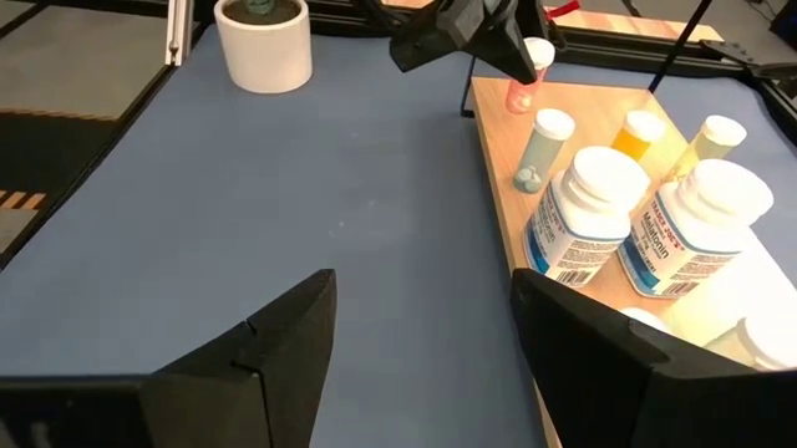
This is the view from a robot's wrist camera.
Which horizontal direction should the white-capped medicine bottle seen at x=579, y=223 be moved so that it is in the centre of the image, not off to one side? Left.
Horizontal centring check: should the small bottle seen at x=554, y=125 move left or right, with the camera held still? Left.
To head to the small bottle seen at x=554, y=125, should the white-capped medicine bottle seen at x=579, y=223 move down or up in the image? Up.
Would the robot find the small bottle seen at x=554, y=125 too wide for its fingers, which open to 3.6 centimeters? No.
